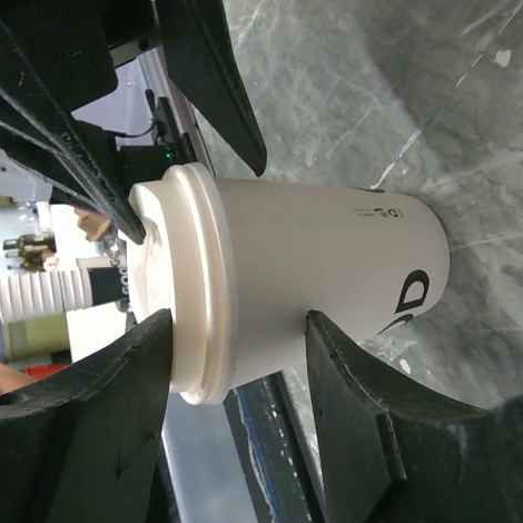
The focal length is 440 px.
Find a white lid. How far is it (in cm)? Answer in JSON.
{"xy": [179, 272], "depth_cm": 13.0}
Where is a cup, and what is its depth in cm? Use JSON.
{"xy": [242, 256], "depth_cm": 13.3}
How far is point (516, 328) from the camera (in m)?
0.164
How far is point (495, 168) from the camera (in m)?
0.165
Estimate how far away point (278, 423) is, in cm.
36.4
